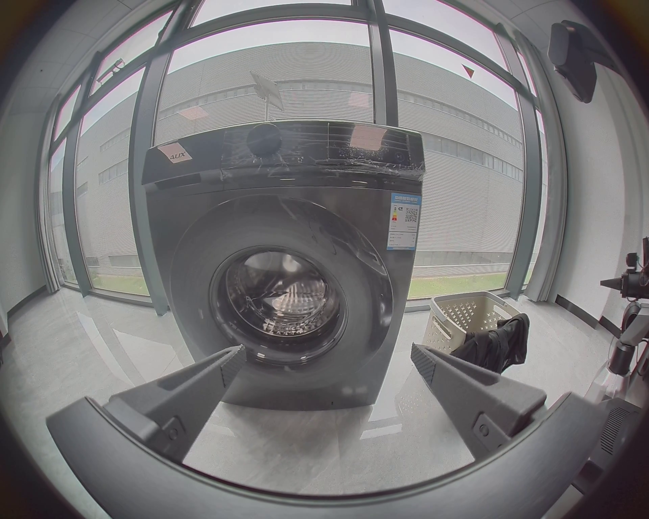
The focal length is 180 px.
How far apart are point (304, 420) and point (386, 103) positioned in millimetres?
1371

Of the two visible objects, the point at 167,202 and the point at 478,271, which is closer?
the point at 167,202

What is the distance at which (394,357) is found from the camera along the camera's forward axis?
745 mm

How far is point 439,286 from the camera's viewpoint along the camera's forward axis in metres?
1.14

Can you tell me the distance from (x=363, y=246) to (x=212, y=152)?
0.32m

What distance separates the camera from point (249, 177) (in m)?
0.27

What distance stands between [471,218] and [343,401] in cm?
134.6

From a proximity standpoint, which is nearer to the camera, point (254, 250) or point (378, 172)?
point (378, 172)

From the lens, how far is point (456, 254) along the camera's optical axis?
42.84 inches

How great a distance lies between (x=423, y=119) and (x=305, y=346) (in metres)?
1.26

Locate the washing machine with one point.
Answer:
(284, 270)

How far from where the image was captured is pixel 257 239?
0.29m

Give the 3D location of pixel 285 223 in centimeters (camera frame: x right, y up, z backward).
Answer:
(-6.3, 5.9, -28.2)

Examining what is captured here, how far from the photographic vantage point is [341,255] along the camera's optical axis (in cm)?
30.2

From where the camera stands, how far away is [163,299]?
0.96 m

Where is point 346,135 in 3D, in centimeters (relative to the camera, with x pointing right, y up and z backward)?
(3.9, 21.3, -26.0)

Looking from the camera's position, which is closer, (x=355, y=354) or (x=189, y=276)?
(x=189, y=276)

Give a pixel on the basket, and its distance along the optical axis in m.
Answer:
(474, 313), 0.658 m

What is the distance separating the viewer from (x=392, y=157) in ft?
0.88
